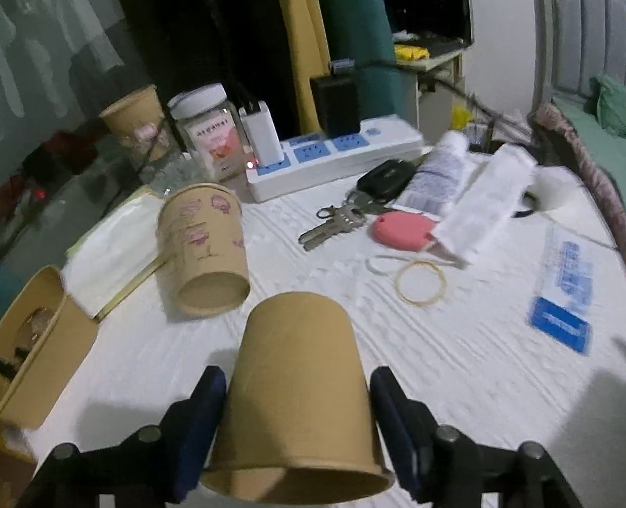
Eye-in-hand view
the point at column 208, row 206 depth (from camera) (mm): 222
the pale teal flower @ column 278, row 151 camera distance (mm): No pale teal flower in this image
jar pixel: column 209, row 133
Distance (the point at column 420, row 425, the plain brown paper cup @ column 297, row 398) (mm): 38
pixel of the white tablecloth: column 477, row 403
